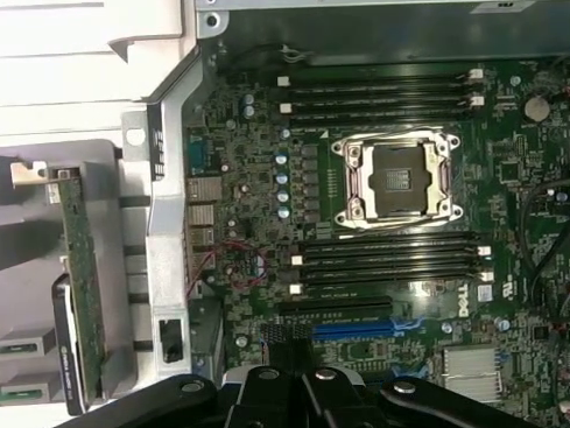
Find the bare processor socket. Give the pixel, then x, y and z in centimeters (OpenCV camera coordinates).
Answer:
(399, 179), at (8.9, -2.8, 36.2)

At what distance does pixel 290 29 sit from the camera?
0.826 ft

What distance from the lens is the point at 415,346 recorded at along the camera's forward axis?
37.6 cm

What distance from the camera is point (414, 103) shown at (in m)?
0.36

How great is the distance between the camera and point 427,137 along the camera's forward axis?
1.188 feet

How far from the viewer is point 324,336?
1.194 ft

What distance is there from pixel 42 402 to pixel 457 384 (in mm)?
325

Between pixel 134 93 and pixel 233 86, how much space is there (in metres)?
0.15

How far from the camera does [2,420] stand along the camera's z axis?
0.38 m

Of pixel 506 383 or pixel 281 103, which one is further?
pixel 506 383

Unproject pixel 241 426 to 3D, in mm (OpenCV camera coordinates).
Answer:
(-8, 39, 85)

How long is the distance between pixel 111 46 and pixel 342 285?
24.2 cm

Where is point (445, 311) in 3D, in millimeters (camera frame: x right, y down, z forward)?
(129, 78, 375)

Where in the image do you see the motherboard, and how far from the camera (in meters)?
(244, 194), 0.356 meters

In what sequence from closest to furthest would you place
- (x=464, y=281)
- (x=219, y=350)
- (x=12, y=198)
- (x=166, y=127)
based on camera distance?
(x=166, y=127), (x=219, y=350), (x=12, y=198), (x=464, y=281)

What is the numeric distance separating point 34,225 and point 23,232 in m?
0.02

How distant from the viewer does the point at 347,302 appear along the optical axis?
366 mm

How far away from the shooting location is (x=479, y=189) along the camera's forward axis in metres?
0.37
